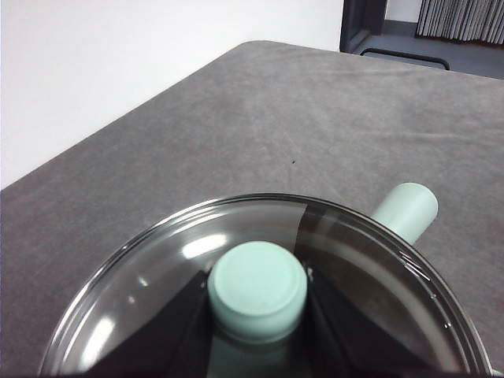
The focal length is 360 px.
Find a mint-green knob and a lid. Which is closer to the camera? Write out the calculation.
Mint-green knob: pixel (257, 279), depth ≈ 10.7 cm
Lid: pixel (376, 269), depth ≈ 17.4 cm
Depths: 10.7 < 17.4
Closer: mint-green knob
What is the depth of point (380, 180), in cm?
42.5
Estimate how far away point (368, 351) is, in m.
0.072
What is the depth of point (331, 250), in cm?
18.5
